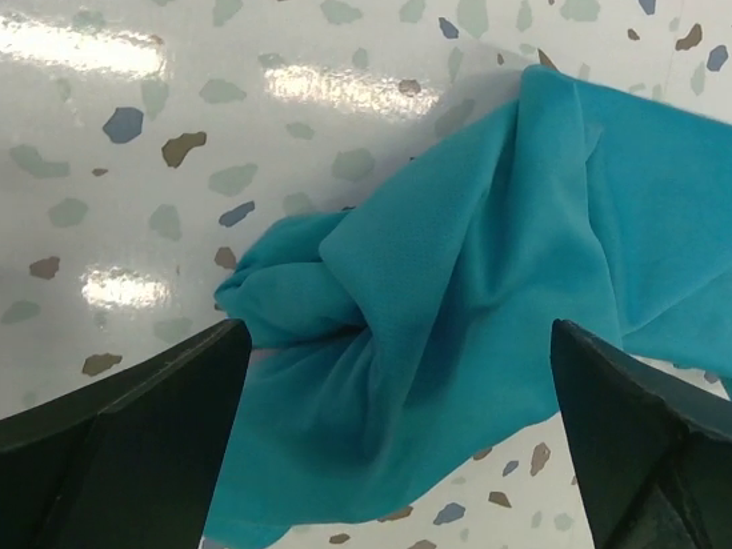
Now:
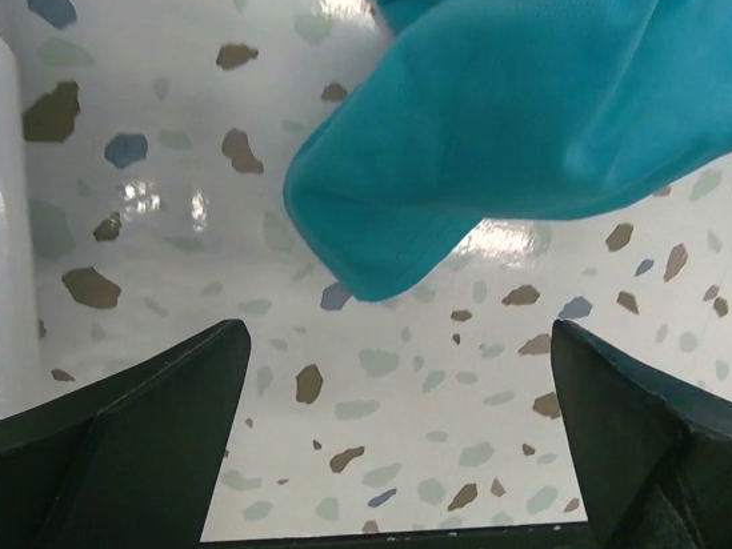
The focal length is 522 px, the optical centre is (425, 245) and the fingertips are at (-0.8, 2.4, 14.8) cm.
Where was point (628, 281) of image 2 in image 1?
[497, 482]
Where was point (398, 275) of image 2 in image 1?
[257, 539]
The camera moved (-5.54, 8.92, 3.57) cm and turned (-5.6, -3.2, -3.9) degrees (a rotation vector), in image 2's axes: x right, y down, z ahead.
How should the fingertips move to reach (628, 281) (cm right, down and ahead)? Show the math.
Match in image 1: (497, 482)
Lens distortion: small
Without the rotation = (497, 482) rotated by (5.6, 3.2, 3.9) degrees = (509, 430)
Parallax in y = 430 − 281 = 149 px
Pixels from centre = 430 − 245 = 185 px
Depth = (focal length × move down − pixels from centre × move ahead) ÷ parallax = (522 × 8.92 − 185 × 3.57) ÷ 149 = (4656.24 − 660.45) ÷ 149 = 3995.79 ÷ 149 = 26.8 cm
Right of the camera = (x − centre x) × depth ÷ focal length = (628 − 425) × 26.8 ÷ 522 = 10.4 cm
Down from the camera = (y − centre y) × depth ÷ focal length = (281 − 245) × 26.8 ÷ 522 = 1.8 cm
Offset = (right, down, depth) − fingertips = (10.4, 1.8, 26.8) − (-0.8, 2.4, 14.8) = (11.2, -0.6, 12.0) cm
Between the fingers? no
